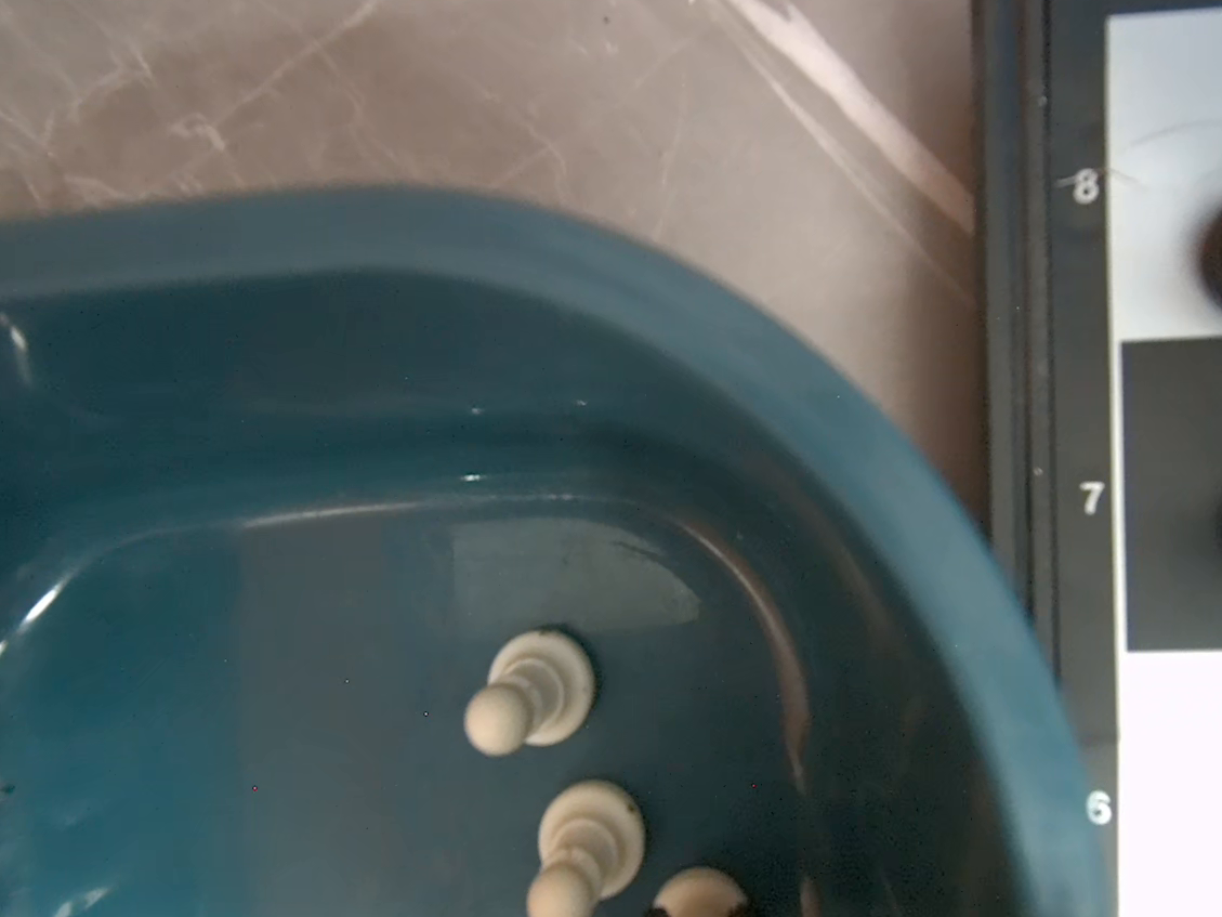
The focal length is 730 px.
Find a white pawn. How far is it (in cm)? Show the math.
Pixel: (536, 697)
Edge pixels: (501, 755), (569, 638)
Span in pixels = √((569 - 501)² + (755 - 638)²) = 135 px
Actual span ≈ 2.0 cm
Depth = focal length × actual span / span in pixels = 730 × 2.0 / 135 = 10.8 cm
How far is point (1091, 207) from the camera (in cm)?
8.8
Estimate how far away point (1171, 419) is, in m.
0.088
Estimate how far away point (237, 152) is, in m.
0.119
